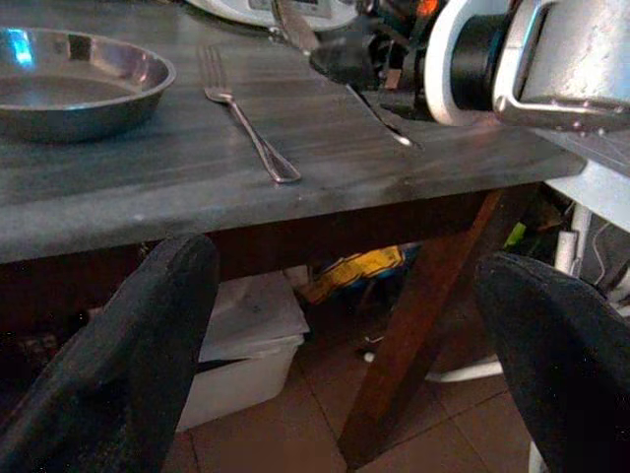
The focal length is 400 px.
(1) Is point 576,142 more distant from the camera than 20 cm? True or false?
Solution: True
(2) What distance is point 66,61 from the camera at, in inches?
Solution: Around 11 in.
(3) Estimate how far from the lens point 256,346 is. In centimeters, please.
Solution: Maybe 72 cm.
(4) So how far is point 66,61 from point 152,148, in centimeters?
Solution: Around 11 cm.
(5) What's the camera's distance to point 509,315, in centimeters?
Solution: Roughly 9 cm from the viewpoint.
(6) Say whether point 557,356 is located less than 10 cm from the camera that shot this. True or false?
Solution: True
